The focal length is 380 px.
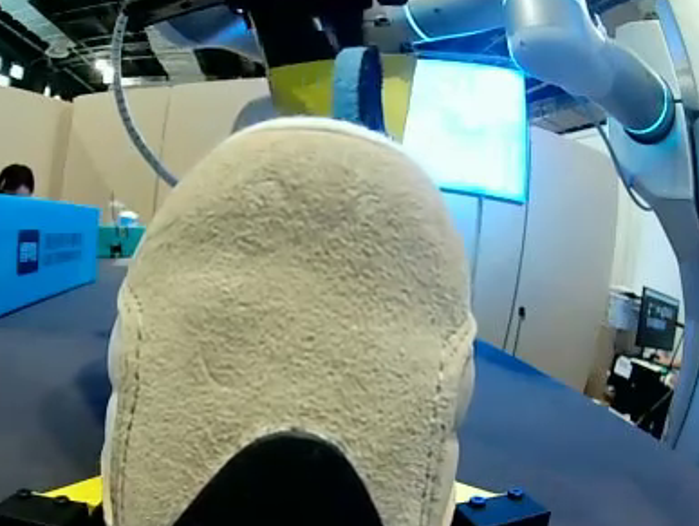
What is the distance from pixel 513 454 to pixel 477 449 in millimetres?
26

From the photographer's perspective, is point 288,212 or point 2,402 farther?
point 2,402

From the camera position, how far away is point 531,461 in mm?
196

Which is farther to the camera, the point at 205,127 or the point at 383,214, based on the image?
the point at 205,127

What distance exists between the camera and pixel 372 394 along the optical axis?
6.5cm

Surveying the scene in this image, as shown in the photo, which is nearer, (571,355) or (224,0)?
(224,0)

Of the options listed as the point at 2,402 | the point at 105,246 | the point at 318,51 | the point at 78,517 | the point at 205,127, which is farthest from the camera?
the point at 205,127

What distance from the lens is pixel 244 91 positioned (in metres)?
2.197

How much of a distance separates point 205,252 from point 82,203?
2853 mm

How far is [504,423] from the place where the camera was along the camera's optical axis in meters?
0.253

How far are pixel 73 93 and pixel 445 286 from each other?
230.21 inches

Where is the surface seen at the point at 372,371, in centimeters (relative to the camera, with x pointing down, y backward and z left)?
(1.9, -6.6, -0.4)

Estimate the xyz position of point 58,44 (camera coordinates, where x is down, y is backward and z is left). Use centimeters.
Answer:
(-301.7, -318.9, 333.4)

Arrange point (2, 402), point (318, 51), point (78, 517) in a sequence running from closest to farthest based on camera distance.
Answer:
point (78, 517) → point (318, 51) → point (2, 402)

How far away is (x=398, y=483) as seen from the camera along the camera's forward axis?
6.2 centimetres

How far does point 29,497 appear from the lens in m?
0.054

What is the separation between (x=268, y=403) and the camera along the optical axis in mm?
61

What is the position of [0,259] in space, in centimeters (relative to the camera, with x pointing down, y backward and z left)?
(-2.3, -28.6, 36.9)

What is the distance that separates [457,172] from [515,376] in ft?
4.539

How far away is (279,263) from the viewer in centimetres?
6.7

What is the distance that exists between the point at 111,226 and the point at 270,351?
1883mm

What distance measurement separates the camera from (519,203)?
5.155 ft

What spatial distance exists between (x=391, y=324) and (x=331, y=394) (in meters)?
0.017
